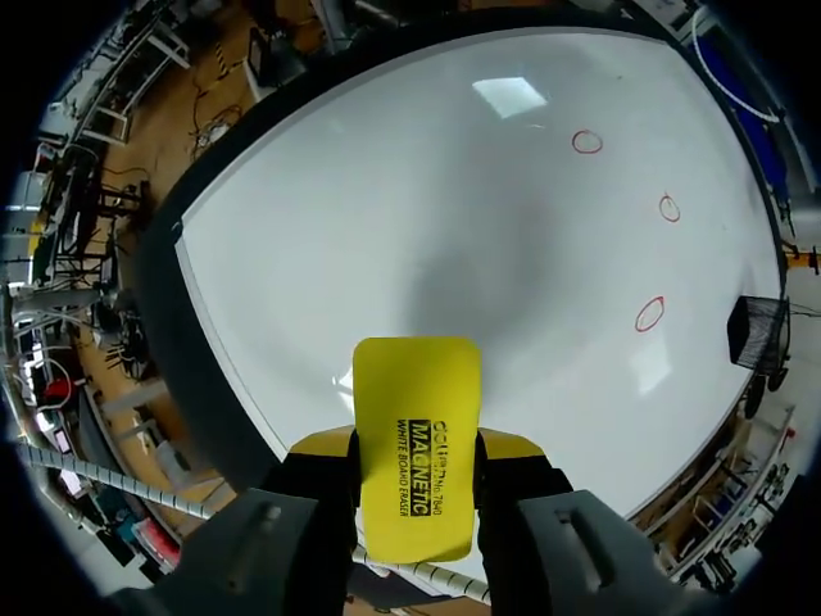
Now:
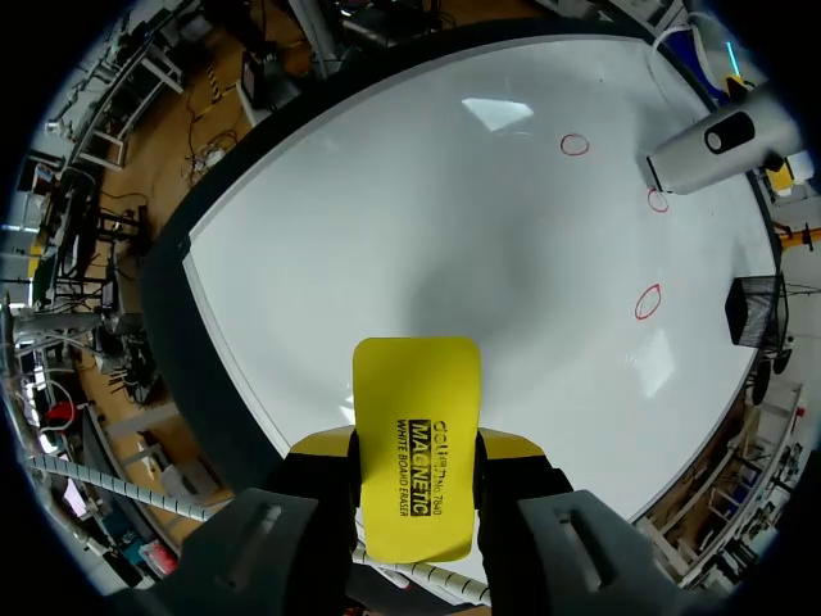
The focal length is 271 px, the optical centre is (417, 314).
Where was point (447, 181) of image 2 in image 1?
[453, 169]
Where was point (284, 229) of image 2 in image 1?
[279, 210]
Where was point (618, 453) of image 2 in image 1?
[608, 460]
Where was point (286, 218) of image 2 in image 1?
[283, 200]
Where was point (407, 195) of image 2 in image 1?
[410, 182]
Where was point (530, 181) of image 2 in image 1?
[541, 176]
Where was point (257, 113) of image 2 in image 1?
[262, 90]
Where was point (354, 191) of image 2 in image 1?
[355, 174]
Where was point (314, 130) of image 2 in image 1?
[317, 108]
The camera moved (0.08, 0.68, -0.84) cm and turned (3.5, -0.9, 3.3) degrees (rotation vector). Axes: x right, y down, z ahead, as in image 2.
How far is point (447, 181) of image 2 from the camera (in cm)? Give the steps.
Same point in image 1: (453, 169)
Lens distortion: too large to triangulate
Depth ≈ 19.0 cm
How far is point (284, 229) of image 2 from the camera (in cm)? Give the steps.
Same point in image 1: (279, 210)
Lens distortion: too large to triangulate
Depth ≈ 19.9 cm
